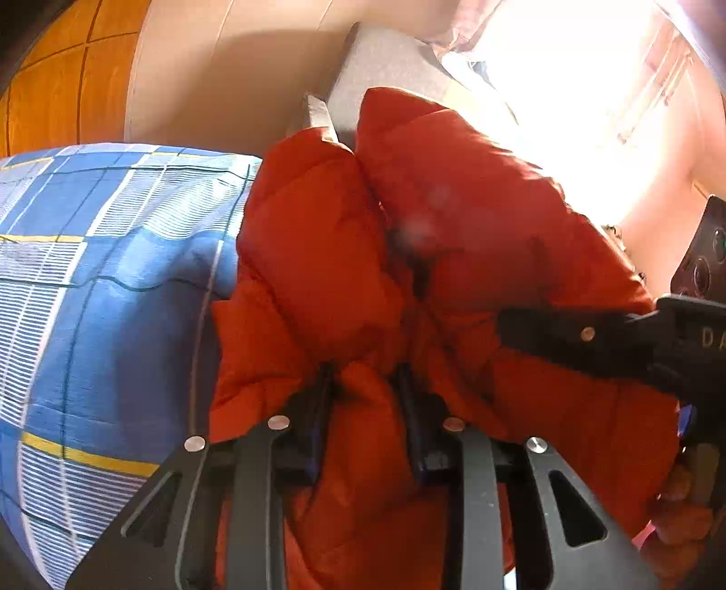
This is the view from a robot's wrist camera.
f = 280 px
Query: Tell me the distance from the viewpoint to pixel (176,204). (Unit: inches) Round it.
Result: 7
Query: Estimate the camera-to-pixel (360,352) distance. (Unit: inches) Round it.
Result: 4
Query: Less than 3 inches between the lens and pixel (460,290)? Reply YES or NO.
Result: NO
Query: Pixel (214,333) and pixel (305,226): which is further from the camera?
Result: pixel (214,333)
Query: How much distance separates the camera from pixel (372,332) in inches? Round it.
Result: 4
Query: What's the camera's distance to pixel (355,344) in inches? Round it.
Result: 4
